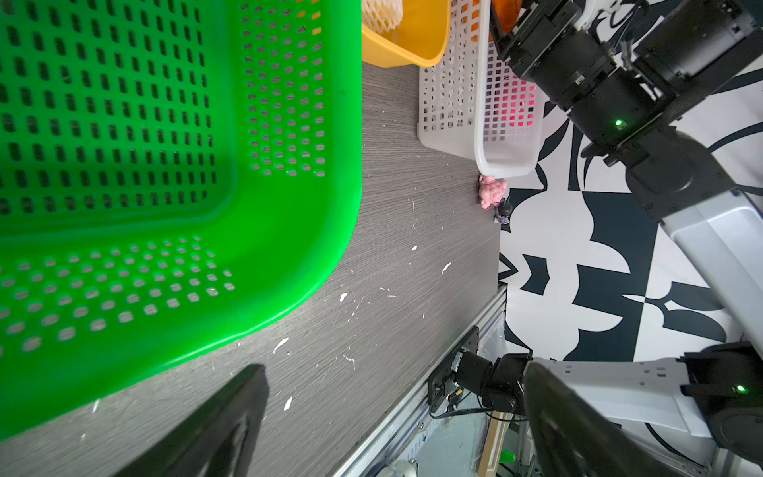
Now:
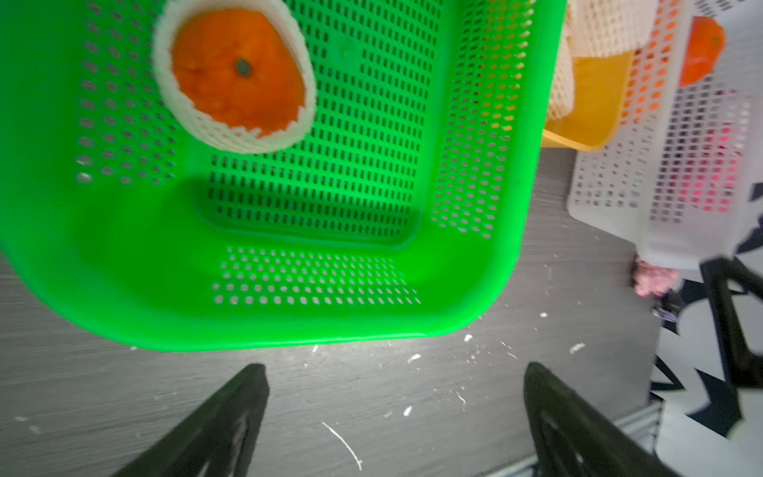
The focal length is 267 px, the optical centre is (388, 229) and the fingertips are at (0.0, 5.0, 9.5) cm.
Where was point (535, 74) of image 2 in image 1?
out of view
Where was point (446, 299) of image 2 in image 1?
[279, 269]
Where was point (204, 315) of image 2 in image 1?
out of view
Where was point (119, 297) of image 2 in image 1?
out of view
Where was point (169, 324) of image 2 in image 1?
out of view
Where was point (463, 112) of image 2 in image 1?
[258, 1]
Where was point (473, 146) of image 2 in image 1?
[280, 51]
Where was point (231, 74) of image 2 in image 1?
out of view
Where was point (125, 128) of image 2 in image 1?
out of view
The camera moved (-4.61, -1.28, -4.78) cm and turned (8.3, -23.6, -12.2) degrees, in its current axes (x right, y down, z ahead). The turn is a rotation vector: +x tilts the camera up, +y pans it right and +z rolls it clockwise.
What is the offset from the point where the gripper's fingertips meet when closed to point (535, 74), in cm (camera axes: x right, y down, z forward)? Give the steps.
Same point in image 1: out of view, so can't triangulate
Estimated depth ≈ 19.0 cm
Right of the camera ≈ 10.5 cm
Down from the camera ≈ -10.3 cm
Offset = (right, down, depth) − fingertips = (10.5, -10.3, 19.0) − (0.0, 5.0, 9.5) = (10.5, -15.3, 9.5) cm
Would closing now pinch that exact spot? no
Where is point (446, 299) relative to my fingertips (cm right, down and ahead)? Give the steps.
Same point in image 1: (279, 269)
Lens distortion: small
Corrected for the turn = (279, 269) rotated by (-8.3, 23.6, 12.2) degrees = (383, 293)
Parallax in x = 383 − 446 = -63 px
Pixels from centre = 383 − 388 = -5 px
Depth = (focal length × move right − pixels from centre × move ahead) / parallax = (267 × (-4.61) − (-5) × (-4.78)) / (-63) = (-1230.87 − 23.9) / (-63) = -1254.77 / (-63) = 19.9 cm
Right of the camera ≈ 4.3 cm
Down from the camera ≈ 4.9 cm
Offset = (right, down, depth) − fingertips = (4.3, 4.9, 19.9) − (0.0, 5.0, 9.5) = (4.3, -0.1, 10.4) cm
Would closing now pinch that exact spot? no
